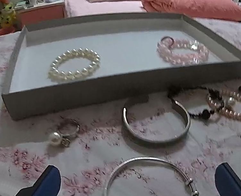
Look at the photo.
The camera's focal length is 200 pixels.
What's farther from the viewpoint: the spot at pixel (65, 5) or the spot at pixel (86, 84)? It would be the spot at pixel (65, 5).
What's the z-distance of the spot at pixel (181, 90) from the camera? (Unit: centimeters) It's about 23.1 centimetres away.
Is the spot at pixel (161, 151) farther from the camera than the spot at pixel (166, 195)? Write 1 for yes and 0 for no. 1
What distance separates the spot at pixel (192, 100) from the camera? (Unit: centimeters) 22.0 centimetres from the camera.
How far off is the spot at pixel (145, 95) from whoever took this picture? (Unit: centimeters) It's about 22.0 centimetres away.
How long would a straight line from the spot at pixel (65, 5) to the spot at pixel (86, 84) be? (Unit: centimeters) Looks like 184.0 centimetres.
